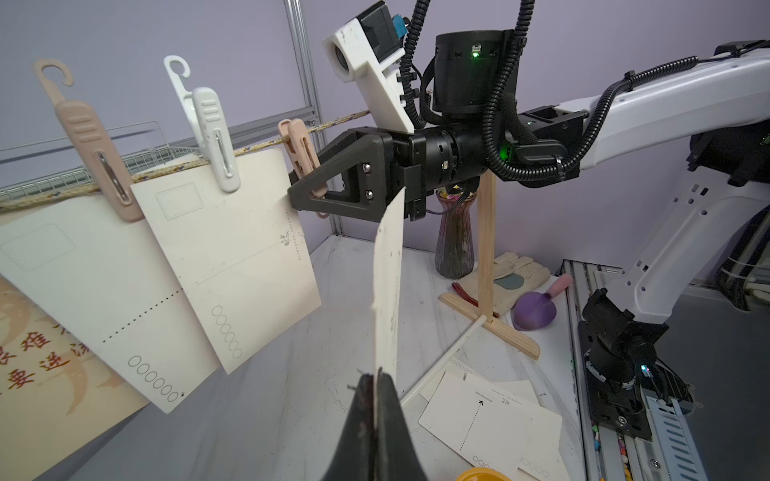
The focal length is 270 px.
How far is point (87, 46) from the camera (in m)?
0.392
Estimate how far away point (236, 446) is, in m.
0.436
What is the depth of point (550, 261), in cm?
75.1
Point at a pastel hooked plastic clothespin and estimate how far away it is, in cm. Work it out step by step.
Position in the image: (199, 102)
Edges: (191, 127), (223, 113)
Size in the image = sqrt((223 - 191)**2 + (127 - 113)**2) = 35 px
Actual size ~ 2.2 cm
Distance from the camera = focal length * actual size / size in the image = 270 * 2.2 / 35 = 17.0 cm
